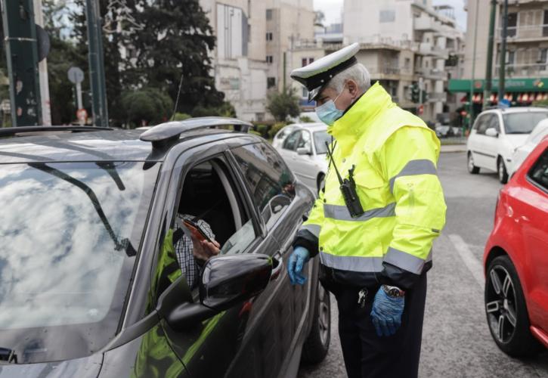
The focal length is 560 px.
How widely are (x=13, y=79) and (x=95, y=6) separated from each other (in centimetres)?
620

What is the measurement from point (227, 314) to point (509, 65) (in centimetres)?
5031

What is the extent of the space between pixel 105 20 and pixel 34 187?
4543 cm

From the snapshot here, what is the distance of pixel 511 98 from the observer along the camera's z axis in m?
47.8

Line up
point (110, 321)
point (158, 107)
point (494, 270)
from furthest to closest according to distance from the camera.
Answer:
point (158, 107) > point (494, 270) > point (110, 321)

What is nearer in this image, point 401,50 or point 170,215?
point 170,215

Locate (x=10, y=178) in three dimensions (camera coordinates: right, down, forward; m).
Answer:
(-1.04, -0.04, 2.19)

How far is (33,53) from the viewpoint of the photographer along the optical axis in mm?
5773

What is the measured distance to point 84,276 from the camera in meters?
1.83

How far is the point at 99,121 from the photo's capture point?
39.6 feet

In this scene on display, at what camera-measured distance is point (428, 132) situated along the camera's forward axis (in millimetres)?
2330

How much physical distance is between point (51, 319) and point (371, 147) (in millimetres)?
1397

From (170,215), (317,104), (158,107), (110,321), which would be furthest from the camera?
(158,107)

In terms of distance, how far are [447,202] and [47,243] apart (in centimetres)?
907

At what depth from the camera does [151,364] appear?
160cm

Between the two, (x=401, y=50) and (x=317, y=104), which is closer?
(x=317, y=104)

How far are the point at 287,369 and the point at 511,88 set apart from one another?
48.8 metres

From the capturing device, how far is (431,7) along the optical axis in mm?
78375

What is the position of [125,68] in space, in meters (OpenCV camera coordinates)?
(-11.80, -9.60, 44.22)

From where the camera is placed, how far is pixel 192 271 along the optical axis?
2.40 meters

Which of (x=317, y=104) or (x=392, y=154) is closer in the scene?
(x=392, y=154)

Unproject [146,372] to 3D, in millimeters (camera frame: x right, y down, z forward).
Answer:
(-360, 516, 1564)

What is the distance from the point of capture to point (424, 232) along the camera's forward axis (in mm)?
2143
